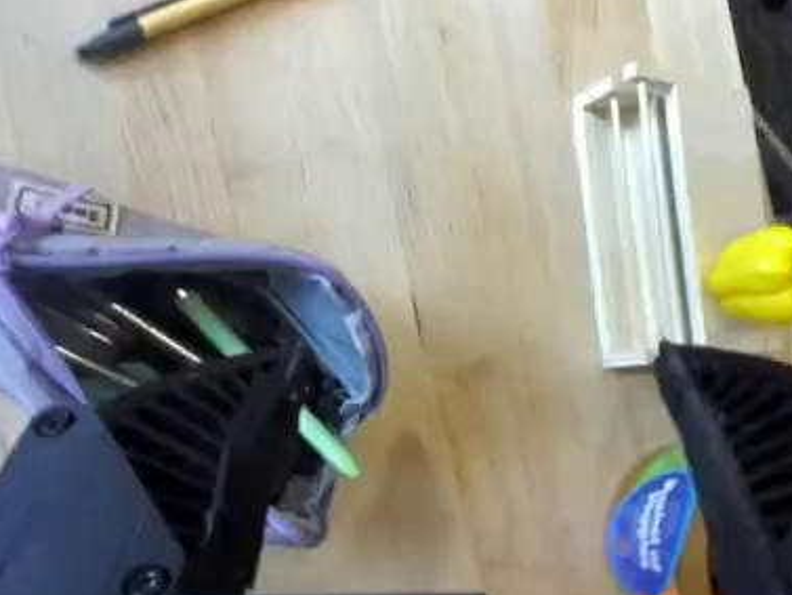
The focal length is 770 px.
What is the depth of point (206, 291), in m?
0.345
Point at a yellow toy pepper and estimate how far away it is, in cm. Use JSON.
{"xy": [769, 268], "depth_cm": 43.3}
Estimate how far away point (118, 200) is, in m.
0.379
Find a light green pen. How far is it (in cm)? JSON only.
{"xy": [190, 303], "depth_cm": 33.5}
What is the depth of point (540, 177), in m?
0.503
